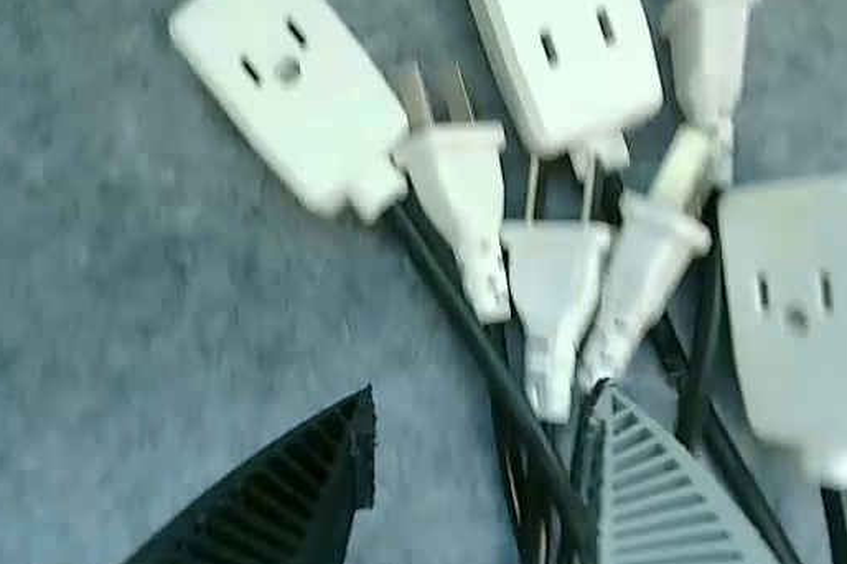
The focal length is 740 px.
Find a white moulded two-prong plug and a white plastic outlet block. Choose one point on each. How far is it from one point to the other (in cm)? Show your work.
White moulded two-prong plug: pixel (663, 238), depth ≈ 14.6 cm
White plastic outlet block: pixel (824, 263), depth ≈ 13.5 cm
Difference in the image plane ≈ 2.6 cm
Depth difference = 14.6 − 13.5 = 1.1 cm
Total distance = √(difference in the image plane² + depth difference²) = √(2.6² + 1.1²) = 2.8 cm
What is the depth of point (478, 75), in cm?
15.8
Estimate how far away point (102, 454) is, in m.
0.162
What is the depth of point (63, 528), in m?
0.162
